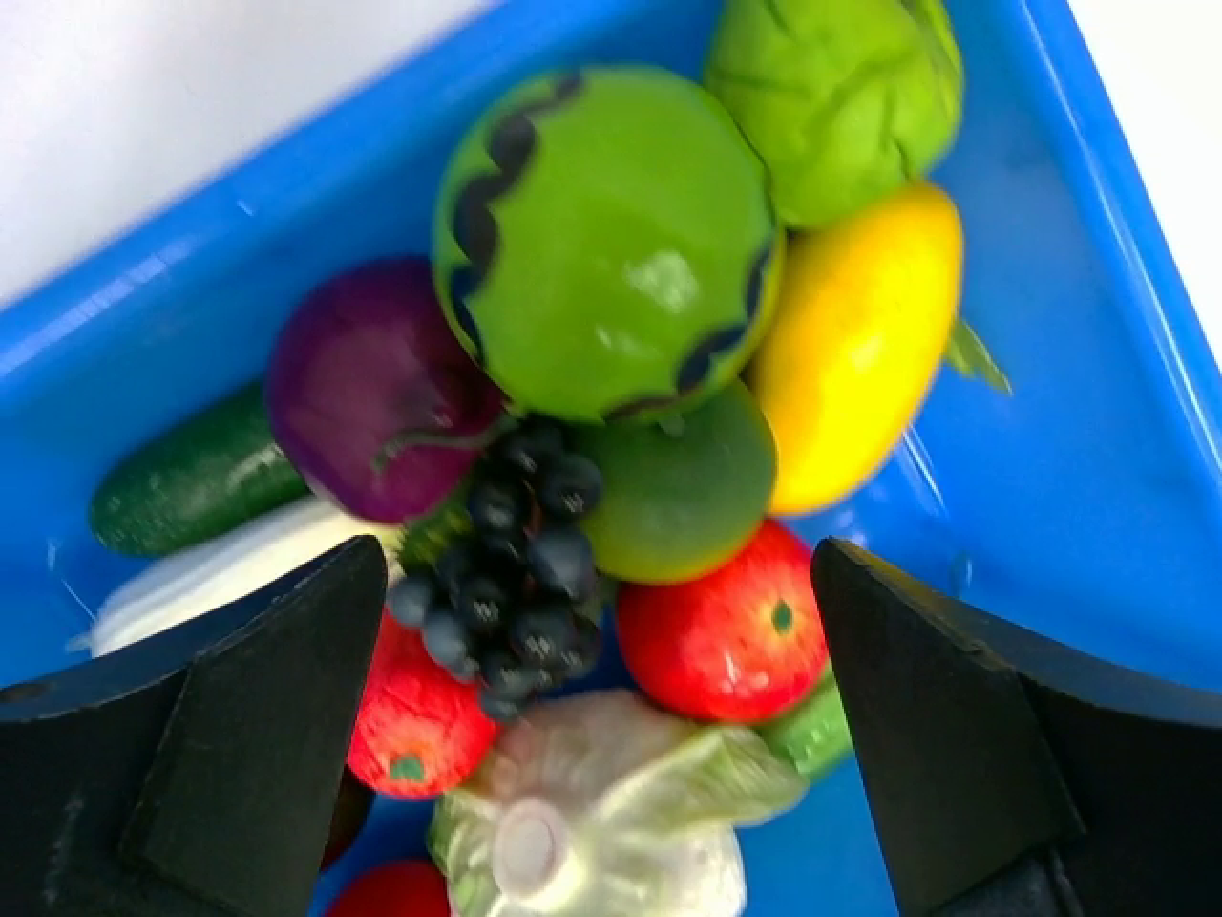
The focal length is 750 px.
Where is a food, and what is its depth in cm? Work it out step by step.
Position in the image: (608, 251)
Endpoints: (579, 70), (634, 413)
Size in pixels = √((634 - 579)² + (413 - 70)²) = 347 px
True size ≈ 7.2 cm
Distance from the camera = focal length × true size / size in pixels = 750 × 7.2 / 347 = 15.6 cm
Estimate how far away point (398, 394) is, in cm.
19.4
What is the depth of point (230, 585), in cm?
24.2
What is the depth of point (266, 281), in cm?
18.9
